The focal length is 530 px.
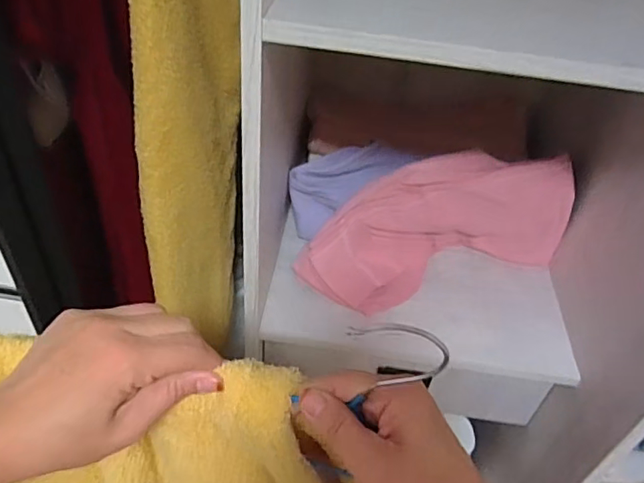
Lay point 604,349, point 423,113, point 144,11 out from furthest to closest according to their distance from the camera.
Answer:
point 423,113 > point 604,349 > point 144,11

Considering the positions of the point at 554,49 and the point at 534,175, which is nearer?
the point at 534,175

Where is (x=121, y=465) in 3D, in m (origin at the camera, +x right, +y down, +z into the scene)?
(-0.130, 0.145, 0.343)

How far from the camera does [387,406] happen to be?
28.6 centimetres

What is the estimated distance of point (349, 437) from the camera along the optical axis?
0.28 m

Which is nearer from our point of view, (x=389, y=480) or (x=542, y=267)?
(x=389, y=480)

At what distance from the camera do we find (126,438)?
278 millimetres

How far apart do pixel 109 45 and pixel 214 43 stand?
0.400 feet

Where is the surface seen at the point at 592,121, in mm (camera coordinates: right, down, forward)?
(361, -161, 704)

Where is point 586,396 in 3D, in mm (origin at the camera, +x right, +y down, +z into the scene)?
(316, 185, 631)

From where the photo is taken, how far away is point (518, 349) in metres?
0.69

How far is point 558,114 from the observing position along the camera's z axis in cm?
81.2

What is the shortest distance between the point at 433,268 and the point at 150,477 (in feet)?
1.64

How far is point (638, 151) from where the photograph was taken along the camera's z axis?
0.59m

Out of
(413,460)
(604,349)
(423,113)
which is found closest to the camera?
(413,460)

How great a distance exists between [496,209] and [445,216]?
68 millimetres

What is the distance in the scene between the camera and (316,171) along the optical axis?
75.0cm

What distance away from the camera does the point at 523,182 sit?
0.69 m

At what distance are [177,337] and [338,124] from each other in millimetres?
772

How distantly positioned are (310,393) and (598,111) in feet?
1.96

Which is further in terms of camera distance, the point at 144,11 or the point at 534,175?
the point at 534,175

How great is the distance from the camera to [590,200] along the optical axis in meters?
0.69

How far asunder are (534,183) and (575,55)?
0.24 meters
